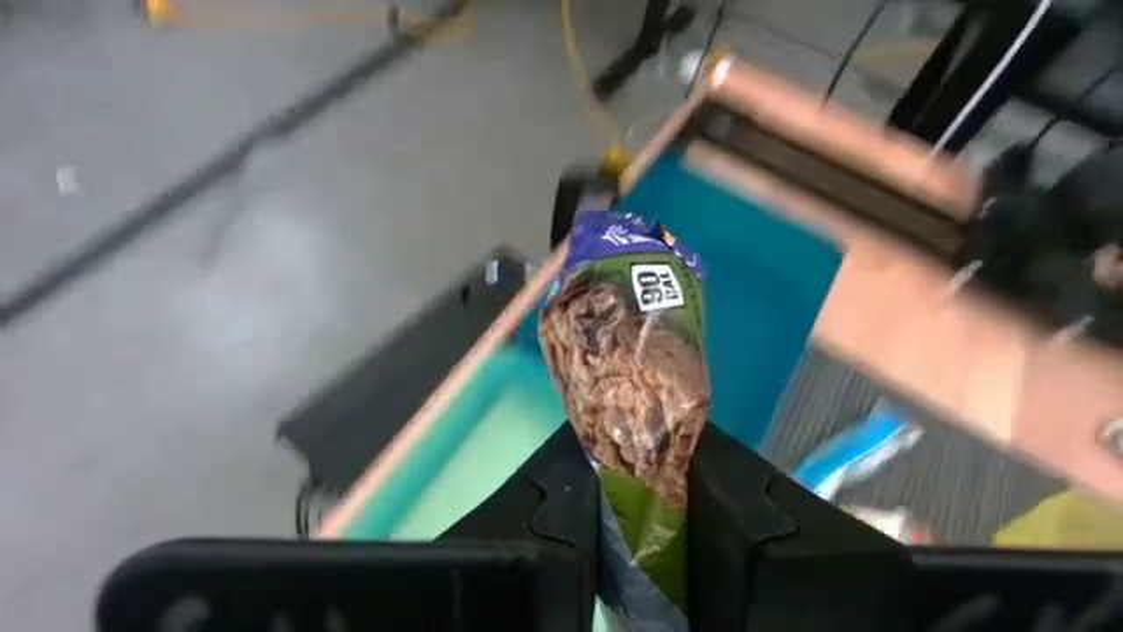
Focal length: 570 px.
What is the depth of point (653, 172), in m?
0.528
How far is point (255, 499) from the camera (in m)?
1.176
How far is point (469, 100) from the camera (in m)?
1.959
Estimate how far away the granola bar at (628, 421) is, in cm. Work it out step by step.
True span ≈ 1.9 cm
Edges: (571, 425), (708, 416)
Span in pixels = sqrt((708 - 571)^2 + (425 - 416)^2) = 137 px
Depth = focal length * true span / span in pixels = 570 * 1.9 / 137 = 7.9 cm
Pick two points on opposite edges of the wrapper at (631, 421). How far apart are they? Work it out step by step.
True span ≈ 1.9 cm
Edges: (573, 425), (708, 416)
Span in pixels = sqrt((708 - 573)^2 + (425 - 416)^2) = 135 px
